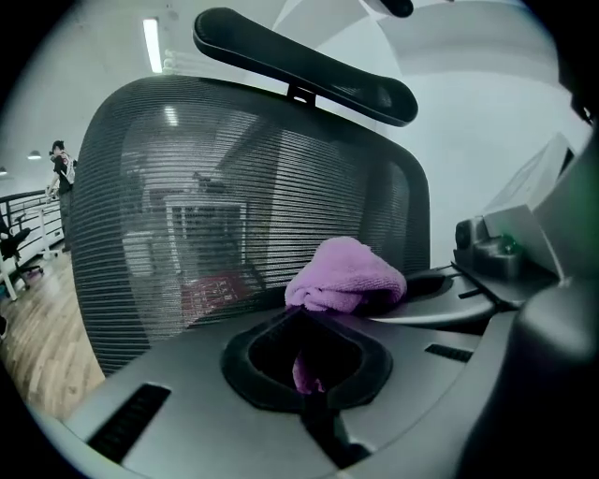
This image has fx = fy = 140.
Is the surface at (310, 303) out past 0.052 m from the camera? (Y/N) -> Y
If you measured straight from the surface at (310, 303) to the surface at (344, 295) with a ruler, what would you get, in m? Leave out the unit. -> 0.026
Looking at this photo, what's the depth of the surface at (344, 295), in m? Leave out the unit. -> 0.096
